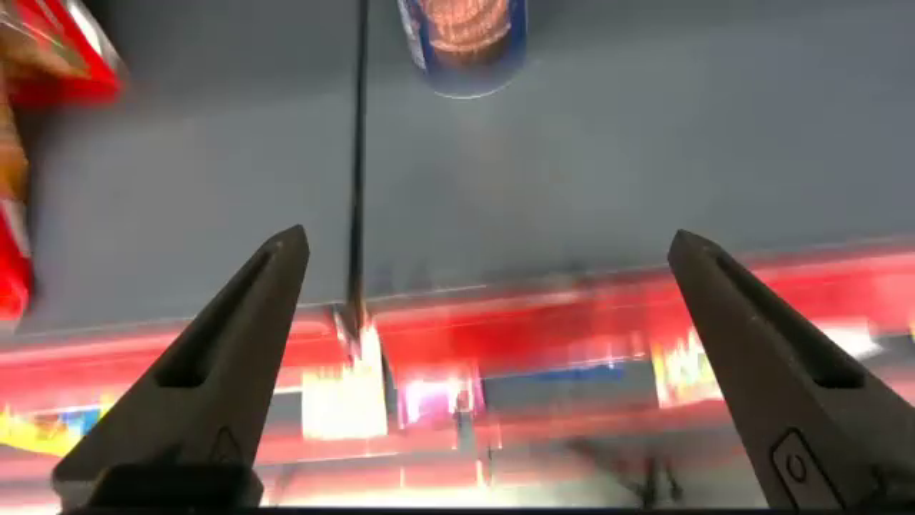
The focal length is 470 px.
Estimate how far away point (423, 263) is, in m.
0.203
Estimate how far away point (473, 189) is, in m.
0.215
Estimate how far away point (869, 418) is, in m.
0.072
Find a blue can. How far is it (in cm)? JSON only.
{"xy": [465, 35], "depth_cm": 21.1}
